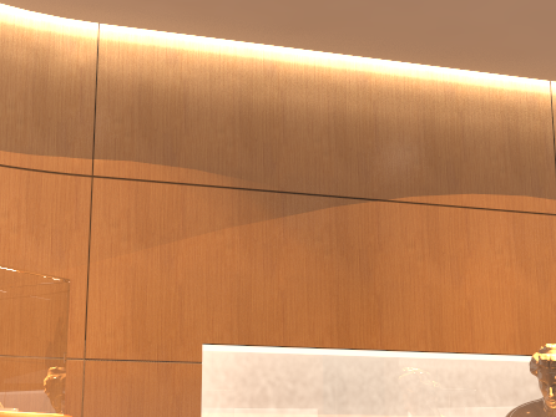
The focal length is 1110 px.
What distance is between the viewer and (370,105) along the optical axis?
563 centimetres

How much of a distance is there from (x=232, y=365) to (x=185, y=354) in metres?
0.23

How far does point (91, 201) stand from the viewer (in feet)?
16.5

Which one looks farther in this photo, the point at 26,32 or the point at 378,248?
the point at 378,248

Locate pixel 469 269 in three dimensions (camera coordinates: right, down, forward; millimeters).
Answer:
(970, 309, 5628)

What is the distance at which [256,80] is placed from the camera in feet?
17.9

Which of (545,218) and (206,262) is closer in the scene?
(206,262)

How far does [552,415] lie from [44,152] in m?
2.55

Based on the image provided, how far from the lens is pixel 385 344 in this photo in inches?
212

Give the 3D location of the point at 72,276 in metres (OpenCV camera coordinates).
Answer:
(-0.92, 0.31, 4.94)

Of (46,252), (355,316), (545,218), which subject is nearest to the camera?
(46,252)

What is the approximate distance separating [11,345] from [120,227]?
128 centimetres

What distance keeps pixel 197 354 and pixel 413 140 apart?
5.22ft

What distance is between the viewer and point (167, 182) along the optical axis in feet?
17.0

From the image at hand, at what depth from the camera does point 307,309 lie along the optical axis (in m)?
5.29

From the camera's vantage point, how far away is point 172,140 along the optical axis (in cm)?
523

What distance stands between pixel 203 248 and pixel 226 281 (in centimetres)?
19

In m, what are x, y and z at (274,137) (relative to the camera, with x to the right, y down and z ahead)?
(-0.02, -0.35, 5.41)

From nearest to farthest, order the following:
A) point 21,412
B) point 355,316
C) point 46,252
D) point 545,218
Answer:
point 21,412, point 46,252, point 355,316, point 545,218

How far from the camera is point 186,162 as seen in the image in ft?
17.2

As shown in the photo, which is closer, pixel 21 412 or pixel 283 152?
pixel 21 412

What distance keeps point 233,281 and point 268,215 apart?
37 cm

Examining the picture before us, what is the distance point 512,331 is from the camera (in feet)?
18.5
